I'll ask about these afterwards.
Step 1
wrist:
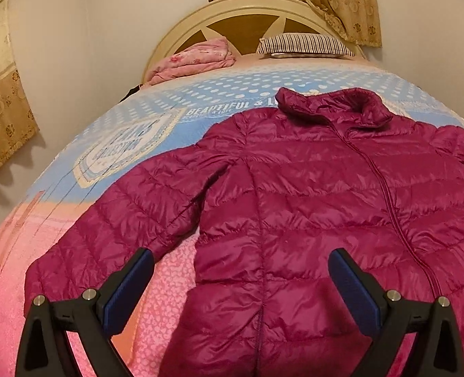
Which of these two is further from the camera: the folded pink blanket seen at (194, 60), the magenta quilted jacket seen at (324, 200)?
the folded pink blanket
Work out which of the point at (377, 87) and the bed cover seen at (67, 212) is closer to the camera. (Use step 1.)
the bed cover seen at (67, 212)
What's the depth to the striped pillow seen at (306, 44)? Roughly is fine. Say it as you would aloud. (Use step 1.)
one hundred five centimetres
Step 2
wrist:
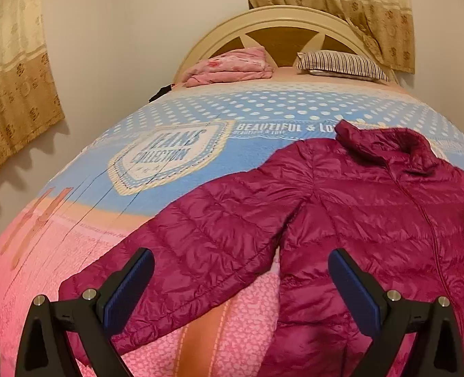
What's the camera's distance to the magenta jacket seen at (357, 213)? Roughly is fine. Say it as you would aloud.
twenty-three centimetres
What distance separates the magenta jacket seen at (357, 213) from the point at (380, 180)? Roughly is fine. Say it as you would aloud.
eleven centimetres
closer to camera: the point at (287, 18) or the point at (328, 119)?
the point at (328, 119)
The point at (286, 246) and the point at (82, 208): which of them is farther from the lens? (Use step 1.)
the point at (82, 208)
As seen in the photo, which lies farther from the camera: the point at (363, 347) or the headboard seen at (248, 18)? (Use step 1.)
the headboard seen at (248, 18)
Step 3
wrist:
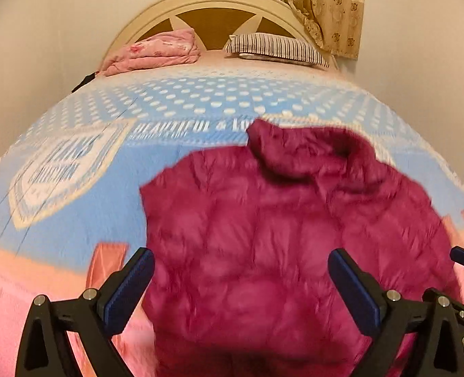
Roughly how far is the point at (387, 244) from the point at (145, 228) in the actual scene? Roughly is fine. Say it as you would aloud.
thirty centimetres
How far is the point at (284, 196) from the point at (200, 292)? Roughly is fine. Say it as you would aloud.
fifteen centimetres
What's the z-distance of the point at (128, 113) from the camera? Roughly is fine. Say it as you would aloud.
forty-nine centimetres
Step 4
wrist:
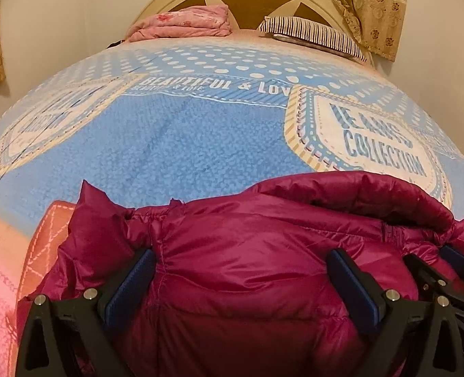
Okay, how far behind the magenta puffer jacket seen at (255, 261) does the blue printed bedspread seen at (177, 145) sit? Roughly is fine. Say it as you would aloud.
eleven centimetres
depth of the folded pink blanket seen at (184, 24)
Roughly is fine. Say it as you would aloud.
eighty-two centimetres
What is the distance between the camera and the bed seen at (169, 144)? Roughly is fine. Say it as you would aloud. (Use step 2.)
fifty-two centimetres
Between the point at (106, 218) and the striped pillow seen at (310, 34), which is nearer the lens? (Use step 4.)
the point at (106, 218)
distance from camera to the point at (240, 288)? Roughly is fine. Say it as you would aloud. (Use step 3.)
seventeen centimetres
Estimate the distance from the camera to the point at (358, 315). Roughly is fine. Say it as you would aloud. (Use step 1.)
six centimetres
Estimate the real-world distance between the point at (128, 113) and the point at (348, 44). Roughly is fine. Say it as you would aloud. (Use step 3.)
one hundred sixty-four centimetres
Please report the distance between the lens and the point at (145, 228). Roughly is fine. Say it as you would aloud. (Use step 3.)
twenty-four centimetres
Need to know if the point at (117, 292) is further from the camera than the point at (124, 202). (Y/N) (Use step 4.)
N
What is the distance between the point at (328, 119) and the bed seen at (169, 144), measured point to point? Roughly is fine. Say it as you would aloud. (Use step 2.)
forty-four centimetres
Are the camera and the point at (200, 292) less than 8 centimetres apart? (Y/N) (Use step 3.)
N
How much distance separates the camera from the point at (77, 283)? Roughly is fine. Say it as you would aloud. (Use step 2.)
nineteen centimetres
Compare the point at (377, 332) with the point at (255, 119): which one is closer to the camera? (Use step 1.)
the point at (377, 332)
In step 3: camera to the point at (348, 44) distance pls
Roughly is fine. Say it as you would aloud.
one hundred sixteen centimetres
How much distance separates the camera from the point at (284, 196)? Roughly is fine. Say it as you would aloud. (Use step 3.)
twenty-six centimetres
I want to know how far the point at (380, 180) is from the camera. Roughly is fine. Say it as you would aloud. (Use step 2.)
twenty-eight centimetres
